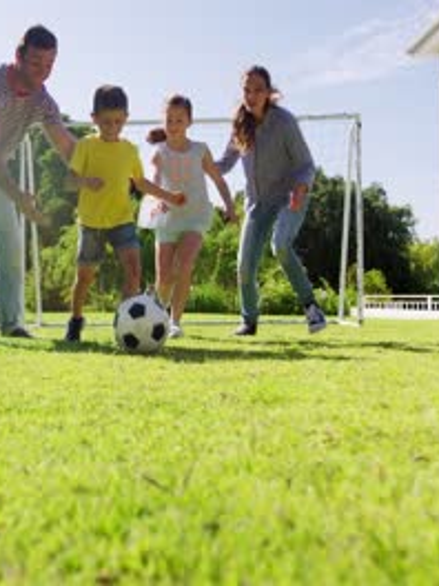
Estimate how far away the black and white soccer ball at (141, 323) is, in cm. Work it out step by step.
Endpoints: (142, 293), (142, 353)
Physical size ≈ 33.3 cm
Size in the image = 353 - 293 = 60 px
Focal length ≈ 870 px
Distance from the camera = focal length · physical size / size in the image = 870 · 33.3 / 60 = 482.8 cm
